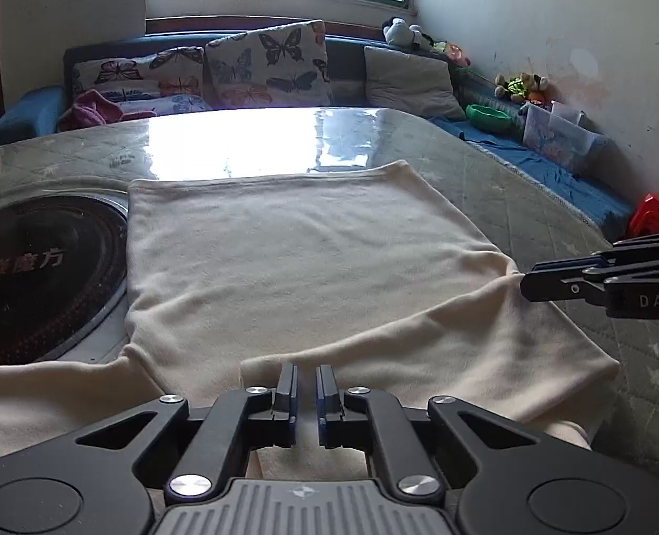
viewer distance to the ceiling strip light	No ceiling strip light in view.
less depth (the blue sofa at pixel <345, 67> vs pixel <151, 266>)	Pixel <151, 266>.
straight-line distance pixel <372, 14> to the cream garment at pixel <303, 267>	300.6 cm.
round dark cooktop (x, y)	<3, 277>
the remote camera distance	Remote not visible.
